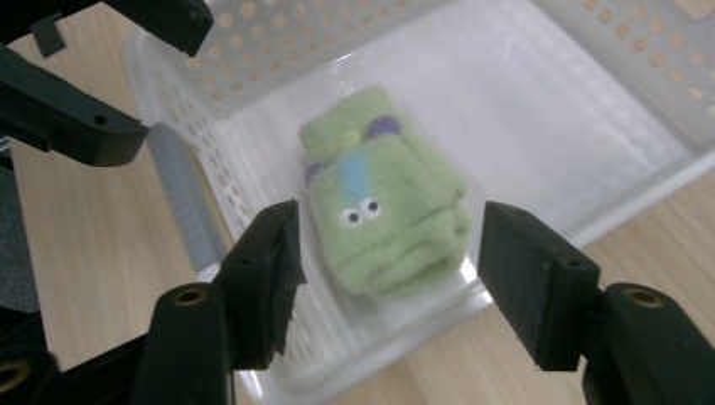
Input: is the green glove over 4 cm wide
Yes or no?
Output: Yes
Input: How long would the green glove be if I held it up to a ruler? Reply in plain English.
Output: Around 12.3 cm long.
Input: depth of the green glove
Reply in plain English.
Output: It's roughly 19.5 cm from the lens.
